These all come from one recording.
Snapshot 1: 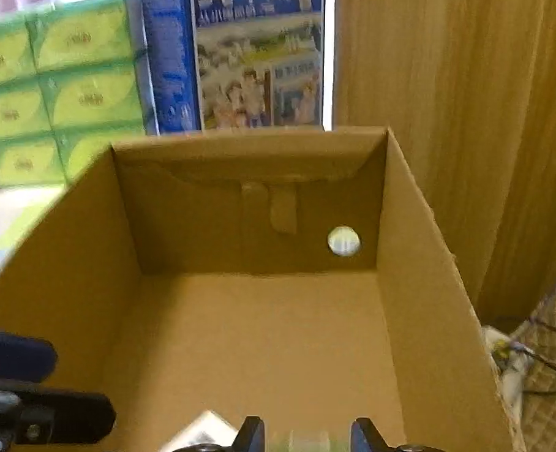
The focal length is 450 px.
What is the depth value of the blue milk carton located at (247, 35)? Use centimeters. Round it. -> 51cm.
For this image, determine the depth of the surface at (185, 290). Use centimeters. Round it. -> 38cm.
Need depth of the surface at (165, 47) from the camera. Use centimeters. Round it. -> 48cm.
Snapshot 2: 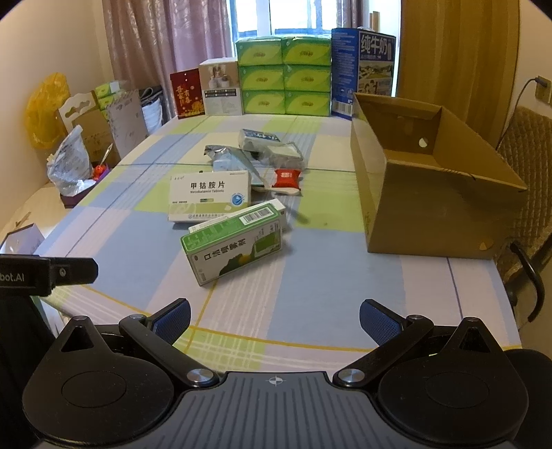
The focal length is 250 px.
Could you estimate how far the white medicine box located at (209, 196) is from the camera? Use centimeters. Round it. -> 35cm.
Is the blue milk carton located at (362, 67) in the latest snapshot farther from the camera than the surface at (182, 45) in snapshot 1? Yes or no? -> Yes.
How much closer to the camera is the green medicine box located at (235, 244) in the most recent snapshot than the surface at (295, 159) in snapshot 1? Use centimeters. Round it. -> 5cm.
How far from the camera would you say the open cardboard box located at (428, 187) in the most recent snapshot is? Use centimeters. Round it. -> 24cm.
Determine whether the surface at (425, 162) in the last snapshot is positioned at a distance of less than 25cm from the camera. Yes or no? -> No.
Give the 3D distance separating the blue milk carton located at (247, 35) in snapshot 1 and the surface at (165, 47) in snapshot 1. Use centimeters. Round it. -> 9cm.
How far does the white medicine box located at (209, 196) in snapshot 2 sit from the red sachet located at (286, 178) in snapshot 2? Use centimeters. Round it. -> 13cm.
